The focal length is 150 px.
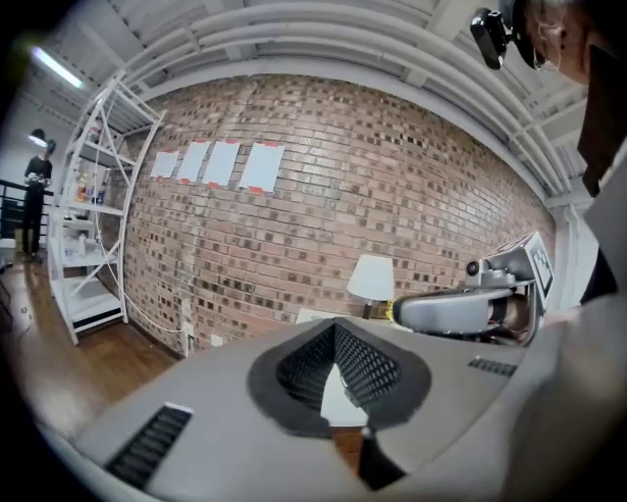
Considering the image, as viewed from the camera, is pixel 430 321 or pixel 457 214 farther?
pixel 457 214

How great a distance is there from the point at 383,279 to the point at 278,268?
525 mm

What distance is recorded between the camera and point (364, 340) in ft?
0.235

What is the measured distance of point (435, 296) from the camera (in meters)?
0.094

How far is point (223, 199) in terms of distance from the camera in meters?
0.813

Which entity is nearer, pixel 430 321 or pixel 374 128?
pixel 430 321

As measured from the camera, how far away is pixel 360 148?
0.777 metres

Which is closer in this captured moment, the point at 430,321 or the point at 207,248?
the point at 430,321

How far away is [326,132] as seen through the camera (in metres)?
0.779

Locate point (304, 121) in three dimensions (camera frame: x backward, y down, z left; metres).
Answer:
(-0.780, -0.800, 0.075)

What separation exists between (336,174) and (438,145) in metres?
0.840

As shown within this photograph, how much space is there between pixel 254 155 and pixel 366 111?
79.1 cm

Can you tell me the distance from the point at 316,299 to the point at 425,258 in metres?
0.691

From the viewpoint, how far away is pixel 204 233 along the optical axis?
822mm

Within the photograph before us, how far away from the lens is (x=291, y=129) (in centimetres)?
78.5

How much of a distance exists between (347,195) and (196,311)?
115.8cm

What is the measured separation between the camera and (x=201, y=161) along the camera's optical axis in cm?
80.7

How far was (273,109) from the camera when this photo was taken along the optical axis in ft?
2.564

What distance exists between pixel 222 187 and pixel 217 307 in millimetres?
710

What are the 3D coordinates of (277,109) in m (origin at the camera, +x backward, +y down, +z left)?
(-0.781, -0.923, 0.259)

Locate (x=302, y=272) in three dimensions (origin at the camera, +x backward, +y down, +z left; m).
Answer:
(-0.813, 0.117, 0.060)
